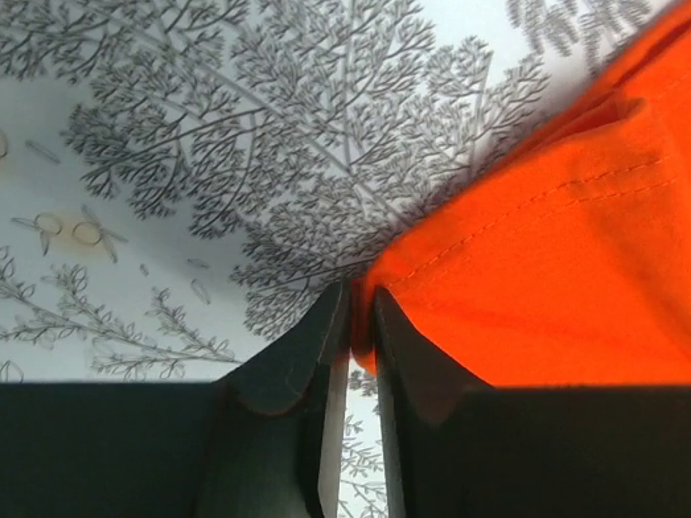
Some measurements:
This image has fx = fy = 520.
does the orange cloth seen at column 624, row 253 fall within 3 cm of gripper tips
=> No.
